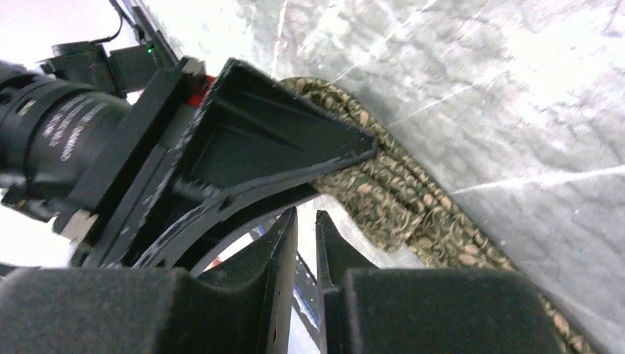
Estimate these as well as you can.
Is it more than 6 in from the camera to the spot at pixel [573, 94]?

no

Give me the range from the camera to the spot at pixel [128, 66]. (Unit: inches) Digits only.

17.7

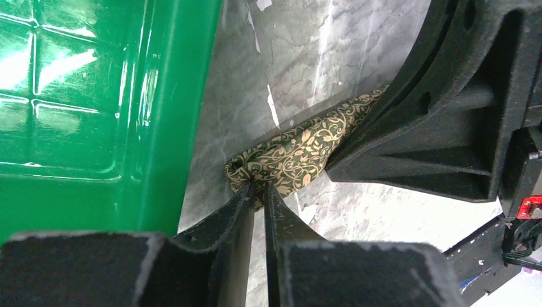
Is it more than 3 in from the camera to the spot at pixel [85, 108]?

yes

Give me the range from the camera to the spot at pixel [314, 144]. (Unit: inches) Digits only.

5.8

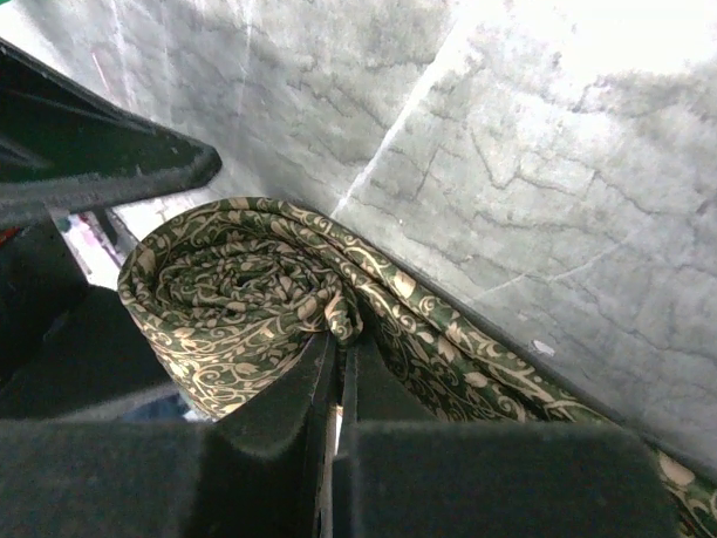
Is it more than 2 in from the camera to the spot at pixel [178, 179]?

yes

Give me the range from the camera to the spot at pixel [626, 238]. (Unit: inches) Digits only.

2.7

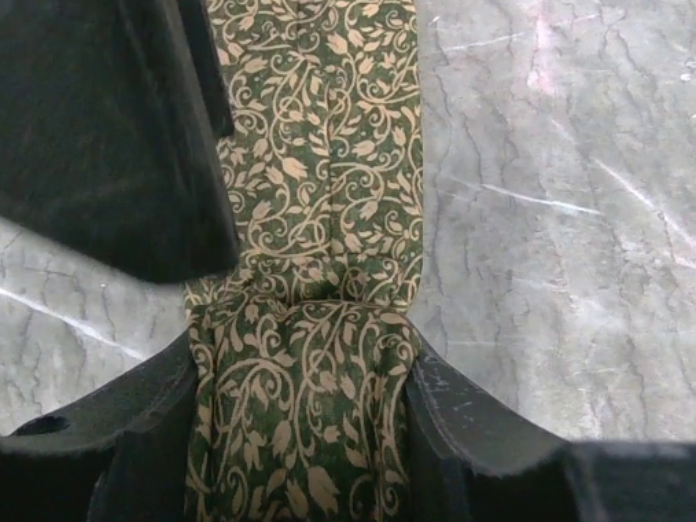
Is it more than 2 in from the camera to the spot at pixel [195, 459]?

yes

Give me the range from the camera to the spot at pixel [346, 506]. (Unit: inches) Digits only.

4.2

